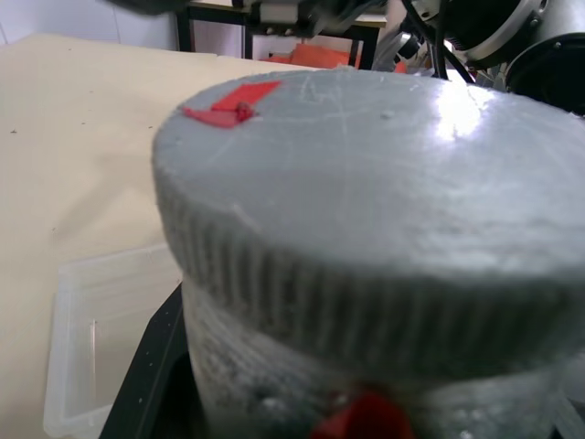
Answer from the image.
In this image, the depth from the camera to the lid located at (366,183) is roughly 64 mm.
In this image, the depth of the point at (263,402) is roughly 72 mm.
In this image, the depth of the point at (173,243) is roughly 70 mm.
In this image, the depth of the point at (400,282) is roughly 52 mm.
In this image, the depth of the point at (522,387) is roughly 65 mm.
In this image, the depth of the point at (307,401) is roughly 69 mm.
